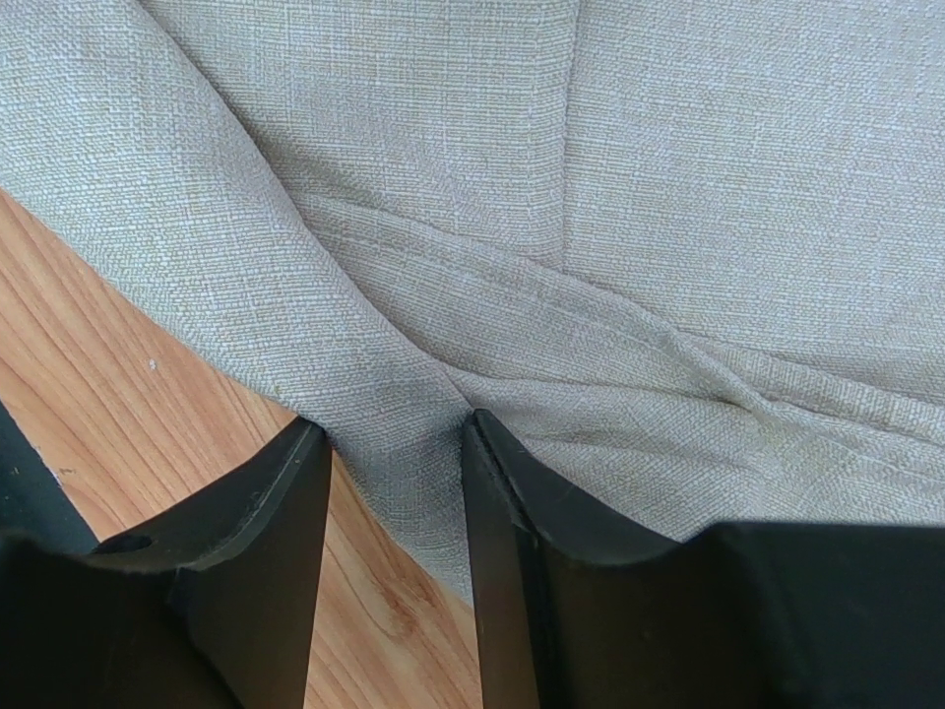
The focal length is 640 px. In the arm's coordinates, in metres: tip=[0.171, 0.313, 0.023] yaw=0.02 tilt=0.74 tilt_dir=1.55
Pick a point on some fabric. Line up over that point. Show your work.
Fabric: at (636, 223)
Going straight down, the gripper lands at: (392, 425)
Offset right in the image ≈ 0.060 m
Offset up in the image ≈ 0.047 m
Image right, in the arm's axes = (cos(yaw), sin(yaw)) = (cos(0.02), sin(0.02)) = (1.000, 0.020)
Image up, in the arm's axes = (-sin(yaw), cos(yaw)) = (-0.020, 1.000)
Move = offset right × image right + offset up × image up = 0.060 × (1.000, 0.020) + 0.047 × (-0.020, 1.000) = (0.059, 0.048) m
Target = tip + move = (0.171, 0.313) + (0.059, 0.048) = (0.230, 0.361) m
Distance to move = √(0.059² + 0.048²) = 0.076 m
Already lined up (within 0.02 m)? 0.076 ≥ 0.02, so no
